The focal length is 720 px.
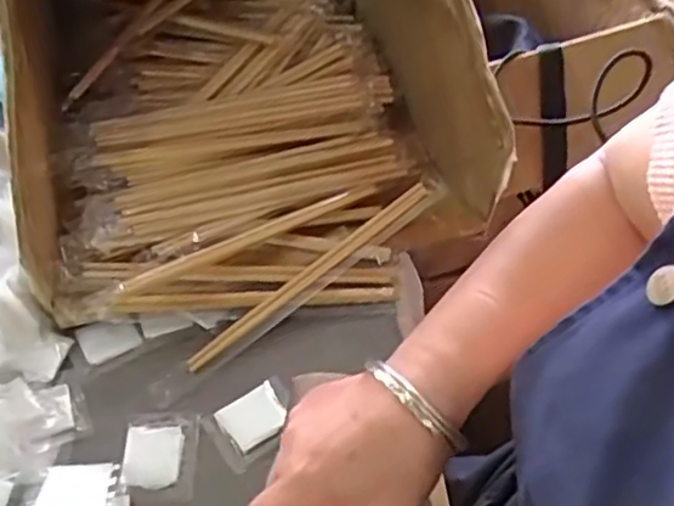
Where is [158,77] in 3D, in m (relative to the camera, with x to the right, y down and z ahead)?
(-0.161, -0.159, 0.639)

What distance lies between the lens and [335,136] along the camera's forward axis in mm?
618

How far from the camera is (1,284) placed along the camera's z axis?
49.4 cm

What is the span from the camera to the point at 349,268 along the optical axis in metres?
0.557

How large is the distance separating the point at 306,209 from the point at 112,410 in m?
0.213

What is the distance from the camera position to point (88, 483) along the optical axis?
44.6 cm

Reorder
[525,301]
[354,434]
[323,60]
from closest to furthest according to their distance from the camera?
[354,434] < [525,301] < [323,60]

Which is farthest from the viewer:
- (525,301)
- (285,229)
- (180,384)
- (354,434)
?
(285,229)

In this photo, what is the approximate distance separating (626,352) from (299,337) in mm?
295

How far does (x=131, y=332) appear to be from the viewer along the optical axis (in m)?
0.529

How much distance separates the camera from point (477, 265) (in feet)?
1.384

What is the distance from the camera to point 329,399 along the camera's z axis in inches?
14.96

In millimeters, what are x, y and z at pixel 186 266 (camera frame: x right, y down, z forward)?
(-111, 10, 523)

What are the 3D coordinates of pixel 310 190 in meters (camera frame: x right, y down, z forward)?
(-0.022, -0.051, 0.580)

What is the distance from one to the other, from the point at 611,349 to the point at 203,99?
445 mm

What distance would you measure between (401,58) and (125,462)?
439 mm

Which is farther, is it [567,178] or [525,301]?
[567,178]

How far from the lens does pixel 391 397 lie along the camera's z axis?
1.187ft

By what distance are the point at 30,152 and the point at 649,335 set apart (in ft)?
1.493

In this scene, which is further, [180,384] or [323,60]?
[323,60]

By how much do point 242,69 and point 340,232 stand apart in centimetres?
18.8

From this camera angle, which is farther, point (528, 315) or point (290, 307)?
point (290, 307)

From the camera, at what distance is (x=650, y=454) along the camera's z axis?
0.254 metres
